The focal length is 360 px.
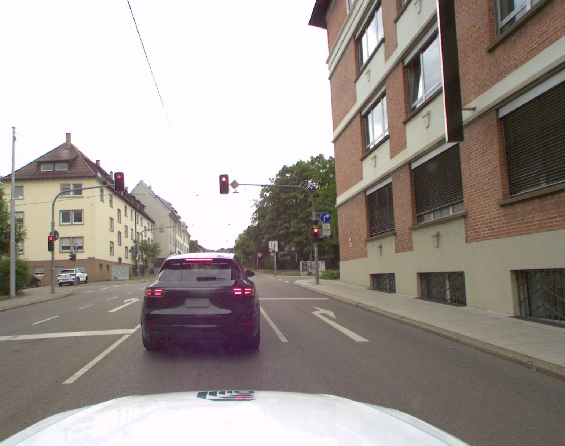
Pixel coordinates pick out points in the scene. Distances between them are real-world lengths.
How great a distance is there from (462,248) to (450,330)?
384 cm

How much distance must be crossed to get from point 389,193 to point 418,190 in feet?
7.58

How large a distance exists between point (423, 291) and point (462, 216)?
10.6ft

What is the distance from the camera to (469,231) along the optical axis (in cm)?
1034

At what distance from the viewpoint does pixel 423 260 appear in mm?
12385

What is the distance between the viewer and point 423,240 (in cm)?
1241

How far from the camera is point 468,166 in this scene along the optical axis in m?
10.4

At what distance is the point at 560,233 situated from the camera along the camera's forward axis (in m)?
7.84

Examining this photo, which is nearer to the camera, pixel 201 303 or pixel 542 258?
pixel 201 303

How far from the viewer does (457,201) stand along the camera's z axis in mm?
11112

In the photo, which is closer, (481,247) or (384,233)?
(481,247)

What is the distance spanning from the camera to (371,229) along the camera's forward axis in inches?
667

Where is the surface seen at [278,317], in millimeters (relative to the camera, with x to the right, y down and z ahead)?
(-180, 2465, 9314)

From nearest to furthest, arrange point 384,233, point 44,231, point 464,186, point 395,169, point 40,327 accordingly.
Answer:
point 40,327 < point 464,186 < point 395,169 < point 384,233 < point 44,231

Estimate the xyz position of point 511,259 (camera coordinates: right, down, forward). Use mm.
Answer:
(4970, 863, 8947)

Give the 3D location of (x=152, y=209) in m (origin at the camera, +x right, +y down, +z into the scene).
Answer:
(-25.61, -2.56, 66.25)

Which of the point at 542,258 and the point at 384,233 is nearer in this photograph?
the point at 542,258

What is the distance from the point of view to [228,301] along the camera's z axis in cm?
522

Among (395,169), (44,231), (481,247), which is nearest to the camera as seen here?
(481,247)

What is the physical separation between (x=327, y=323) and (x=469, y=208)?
495 centimetres

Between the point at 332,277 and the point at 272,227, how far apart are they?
73.0 ft

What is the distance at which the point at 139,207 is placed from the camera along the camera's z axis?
191 feet

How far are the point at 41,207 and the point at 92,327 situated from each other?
34225mm
